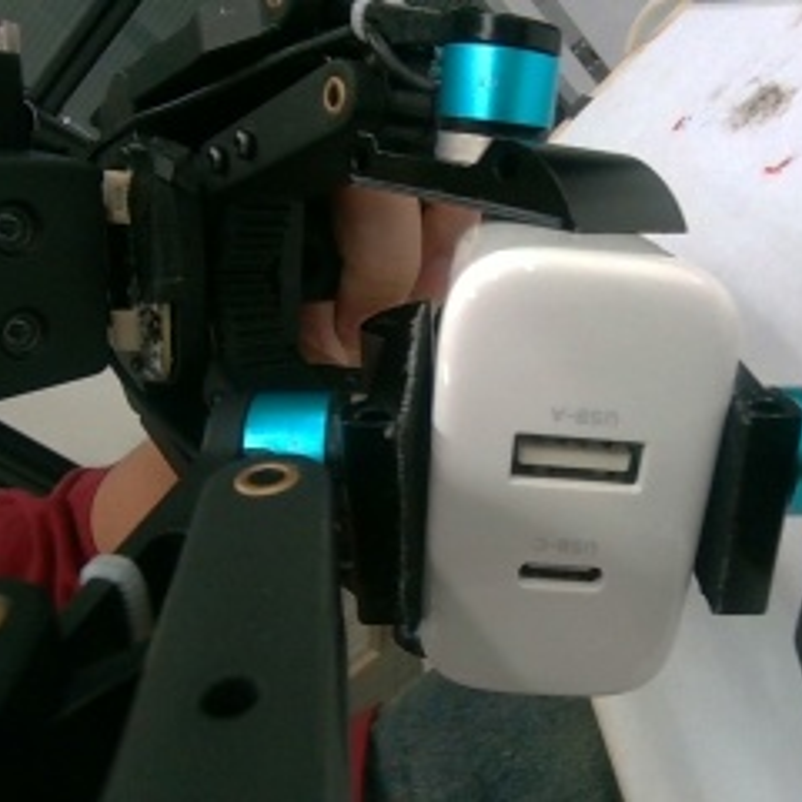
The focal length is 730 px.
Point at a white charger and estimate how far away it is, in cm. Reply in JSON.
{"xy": [589, 325], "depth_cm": 7.9}
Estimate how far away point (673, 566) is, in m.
0.09
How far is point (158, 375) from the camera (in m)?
0.15
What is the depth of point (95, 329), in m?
0.15
